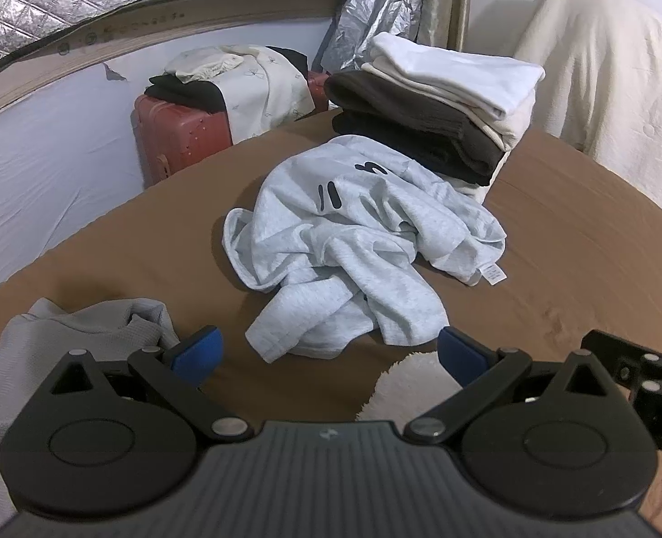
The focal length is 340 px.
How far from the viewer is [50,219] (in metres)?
0.79

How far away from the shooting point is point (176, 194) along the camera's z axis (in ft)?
1.71

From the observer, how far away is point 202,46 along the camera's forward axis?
84.7cm

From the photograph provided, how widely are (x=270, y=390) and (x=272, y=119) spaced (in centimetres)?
62.5

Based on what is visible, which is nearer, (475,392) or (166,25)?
(475,392)

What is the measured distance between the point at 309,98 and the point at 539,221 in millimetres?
574

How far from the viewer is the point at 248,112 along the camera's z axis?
68.9 cm

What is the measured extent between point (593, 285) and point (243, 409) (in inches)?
21.45

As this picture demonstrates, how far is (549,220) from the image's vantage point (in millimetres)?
528

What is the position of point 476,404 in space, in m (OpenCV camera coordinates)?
(0.035, 0.032, 0.070)

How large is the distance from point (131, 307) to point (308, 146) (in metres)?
0.45

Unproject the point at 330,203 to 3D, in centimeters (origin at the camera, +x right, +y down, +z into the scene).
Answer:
(-0.1, -8.0, 40.8)

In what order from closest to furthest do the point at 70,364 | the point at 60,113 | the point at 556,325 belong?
the point at 70,364 < the point at 556,325 < the point at 60,113

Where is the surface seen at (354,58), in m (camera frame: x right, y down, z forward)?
(0.089, -0.761, 1.050)

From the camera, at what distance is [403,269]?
0.40 metres

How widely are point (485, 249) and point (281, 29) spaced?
1072 millimetres

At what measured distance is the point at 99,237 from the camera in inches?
17.62

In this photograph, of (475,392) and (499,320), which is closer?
(475,392)

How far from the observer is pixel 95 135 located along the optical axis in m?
0.78

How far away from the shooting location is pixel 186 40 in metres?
0.80

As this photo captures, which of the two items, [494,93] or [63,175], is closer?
[494,93]

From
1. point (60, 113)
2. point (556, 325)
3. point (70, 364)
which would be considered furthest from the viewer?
point (60, 113)

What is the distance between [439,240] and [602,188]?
2.020ft
